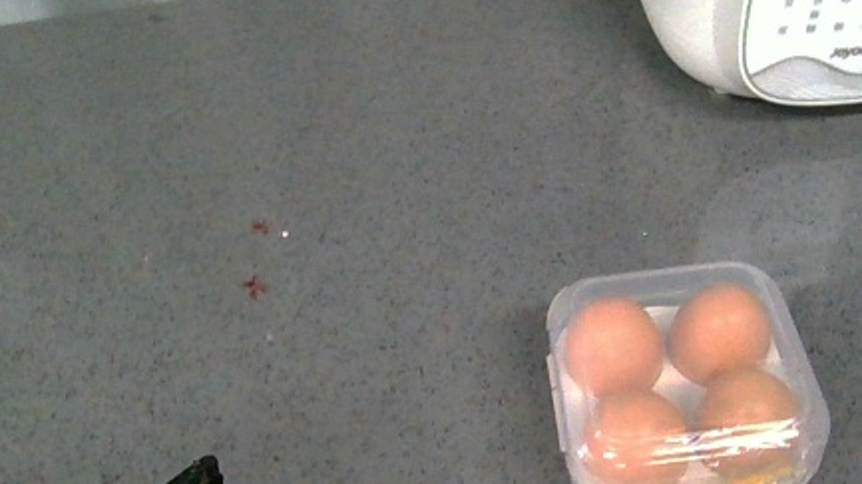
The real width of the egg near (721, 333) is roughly 4 cm.
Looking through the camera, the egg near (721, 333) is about 33 cm away.
